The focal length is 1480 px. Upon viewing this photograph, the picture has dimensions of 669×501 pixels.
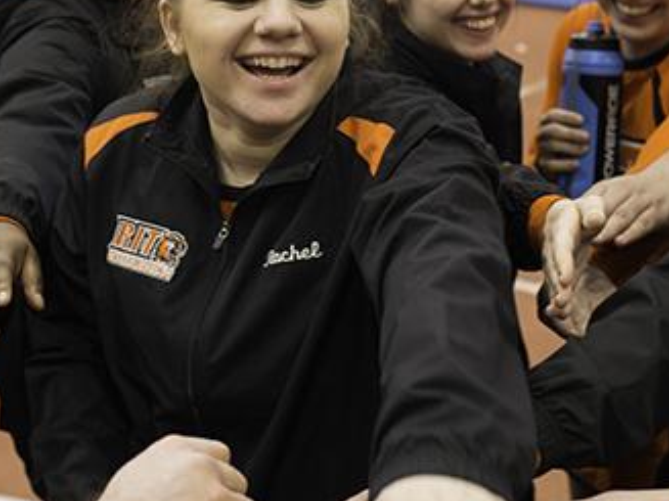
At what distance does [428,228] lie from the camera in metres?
2.05

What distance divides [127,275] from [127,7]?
3.65 feet

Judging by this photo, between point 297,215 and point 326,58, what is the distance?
24 cm

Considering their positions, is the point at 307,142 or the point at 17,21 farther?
the point at 17,21

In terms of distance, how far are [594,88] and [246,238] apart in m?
1.44

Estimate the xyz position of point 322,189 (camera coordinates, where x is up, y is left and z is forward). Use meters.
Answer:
(0.09, 0.02, 2.22)

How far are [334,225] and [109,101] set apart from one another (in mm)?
1047

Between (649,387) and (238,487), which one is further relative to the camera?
(649,387)

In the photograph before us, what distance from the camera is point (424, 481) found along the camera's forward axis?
161 centimetres

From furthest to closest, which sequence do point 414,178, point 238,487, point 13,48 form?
point 13,48 → point 414,178 → point 238,487

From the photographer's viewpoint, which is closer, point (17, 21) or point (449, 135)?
point (449, 135)

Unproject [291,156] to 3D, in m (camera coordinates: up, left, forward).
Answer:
(0.14, 0.07, 2.22)

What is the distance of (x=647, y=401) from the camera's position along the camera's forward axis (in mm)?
2150

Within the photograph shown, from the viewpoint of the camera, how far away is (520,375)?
1860mm

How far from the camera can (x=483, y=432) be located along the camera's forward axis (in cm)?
170

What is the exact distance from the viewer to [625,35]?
337 centimetres

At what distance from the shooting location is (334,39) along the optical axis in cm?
222

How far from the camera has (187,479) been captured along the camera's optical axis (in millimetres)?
1686

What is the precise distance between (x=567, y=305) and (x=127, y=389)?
0.71 metres

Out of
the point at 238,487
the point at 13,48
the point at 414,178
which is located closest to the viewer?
the point at 238,487

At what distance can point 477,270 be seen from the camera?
6.40 feet

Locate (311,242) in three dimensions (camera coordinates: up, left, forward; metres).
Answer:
(0.01, 0.03, 2.20)

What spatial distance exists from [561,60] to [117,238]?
1656 millimetres
